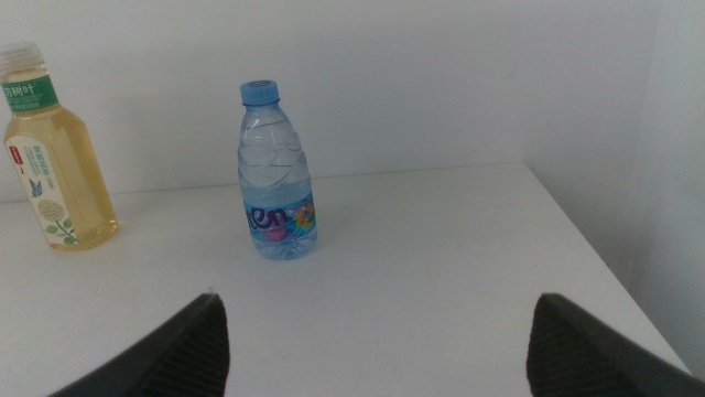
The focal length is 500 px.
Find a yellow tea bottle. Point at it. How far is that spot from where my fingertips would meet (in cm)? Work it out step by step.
Where the fingertips would meet: at (380, 331), depth ~ 11.9 cm
Yellow tea bottle: at (49, 149), depth ~ 47.8 cm
Ahead = object depth - fingertip depth = 47.8 - 11.9 = 35.9 cm
Right of the fingertips ~ -29.6 cm
Down from the fingertips ~ -7.8 cm
Total distance = sqrt(ahead**2 + right**2 + down**2) = sqrt(35.9**2 + (-29.6)**2 + (-7.8)**2) = 47.2 cm
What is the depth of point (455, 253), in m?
0.479
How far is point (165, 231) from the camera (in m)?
0.542
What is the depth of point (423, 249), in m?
0.486
